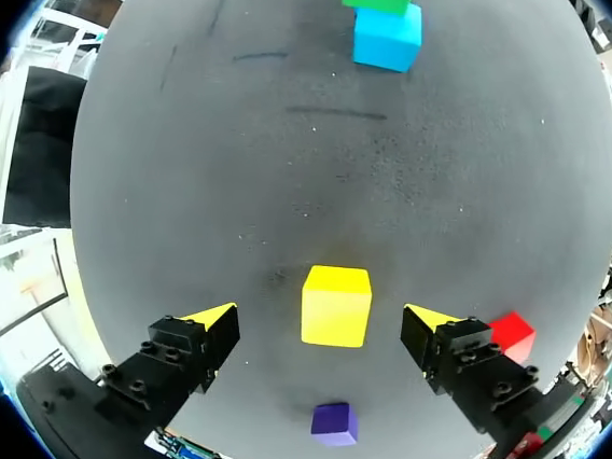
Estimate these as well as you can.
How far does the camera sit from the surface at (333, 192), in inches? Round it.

approx. 4 inches

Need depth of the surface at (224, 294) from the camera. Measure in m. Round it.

approx. 0.14 meters

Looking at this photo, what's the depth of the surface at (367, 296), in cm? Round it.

approx. 9 centimeters

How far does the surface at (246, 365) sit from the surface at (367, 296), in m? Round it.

approx. 0.12 meters

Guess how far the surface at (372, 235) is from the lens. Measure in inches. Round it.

approx. 5 inches

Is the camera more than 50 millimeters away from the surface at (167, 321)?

yes

